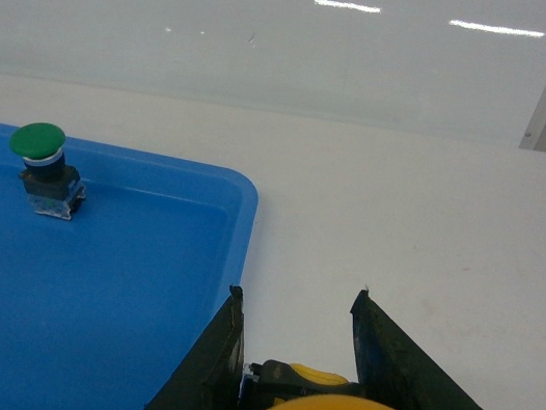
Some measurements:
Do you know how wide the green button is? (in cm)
3.8
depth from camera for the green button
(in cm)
29.8
